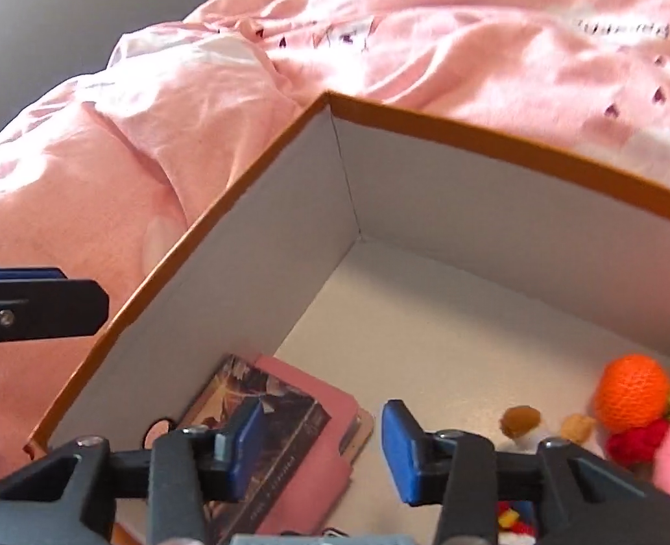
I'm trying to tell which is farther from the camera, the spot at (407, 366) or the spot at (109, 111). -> the spot at (109, 111)
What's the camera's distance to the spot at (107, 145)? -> about 32.8cm
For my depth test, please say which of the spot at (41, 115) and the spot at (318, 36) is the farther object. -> the spot at (318, 36)
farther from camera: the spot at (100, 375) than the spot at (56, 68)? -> no
